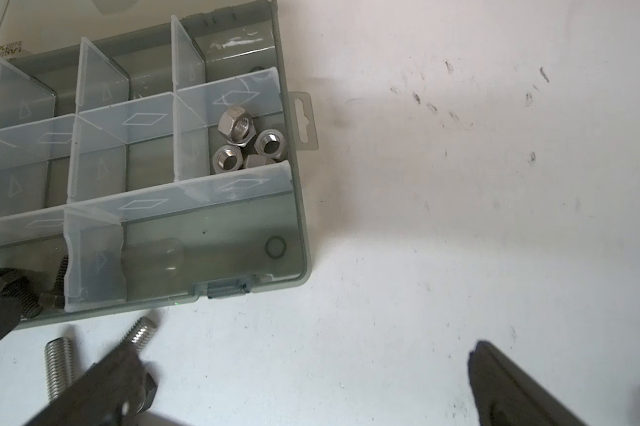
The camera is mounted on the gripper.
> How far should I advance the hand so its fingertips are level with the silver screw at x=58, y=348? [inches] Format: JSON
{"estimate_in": 3.7}
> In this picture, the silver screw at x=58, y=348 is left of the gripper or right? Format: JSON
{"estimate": "left"}
